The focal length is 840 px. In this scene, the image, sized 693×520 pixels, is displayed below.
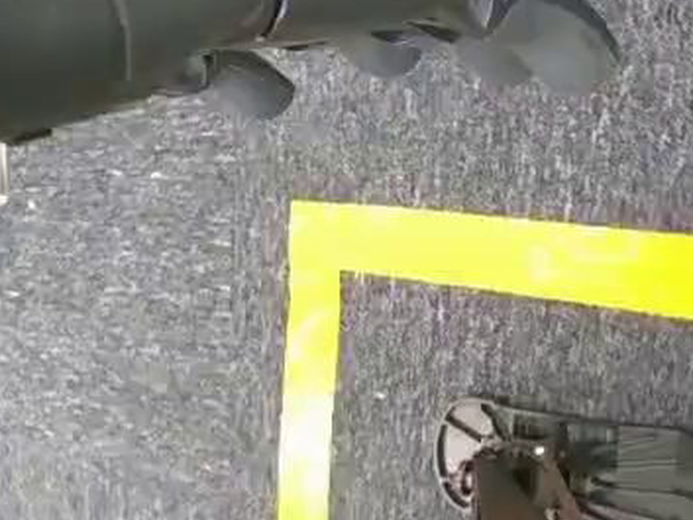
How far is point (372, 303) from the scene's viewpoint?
2.249 feet

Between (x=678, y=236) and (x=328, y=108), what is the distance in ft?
0.98

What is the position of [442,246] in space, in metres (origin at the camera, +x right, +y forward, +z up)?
(0.075, 0.648, 0.010)

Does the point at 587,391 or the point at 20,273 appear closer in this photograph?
the point at 587,391

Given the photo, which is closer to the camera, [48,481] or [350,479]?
[350,479]

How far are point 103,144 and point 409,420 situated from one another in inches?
16.19

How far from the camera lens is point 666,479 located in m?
0.55

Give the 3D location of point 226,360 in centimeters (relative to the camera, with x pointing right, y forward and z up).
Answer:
(-10.8, 77.5, -9.3)

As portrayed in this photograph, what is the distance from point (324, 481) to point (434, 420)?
0.413ft

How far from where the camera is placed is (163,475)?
32.62 inches

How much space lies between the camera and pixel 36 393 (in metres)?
0.92

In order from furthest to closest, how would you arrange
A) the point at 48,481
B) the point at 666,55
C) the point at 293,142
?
1. the point at 48,481
2. the point at 293,142
3. the point at 666,55

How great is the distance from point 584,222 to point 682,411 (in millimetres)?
147

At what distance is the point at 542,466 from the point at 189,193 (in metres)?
0.41

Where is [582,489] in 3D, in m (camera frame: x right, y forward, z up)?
(0.167, 0.574, -0.163)

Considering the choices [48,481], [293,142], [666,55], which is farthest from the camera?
[48,481]

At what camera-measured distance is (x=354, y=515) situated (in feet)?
2.32

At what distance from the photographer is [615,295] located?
22.64 inches

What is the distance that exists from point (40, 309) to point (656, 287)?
25.10 inches

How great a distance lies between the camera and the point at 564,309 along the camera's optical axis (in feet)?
1.96

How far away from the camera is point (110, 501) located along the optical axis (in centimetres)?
87.3

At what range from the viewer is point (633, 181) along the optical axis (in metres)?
0.57

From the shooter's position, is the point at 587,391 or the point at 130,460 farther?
the point at 130,460
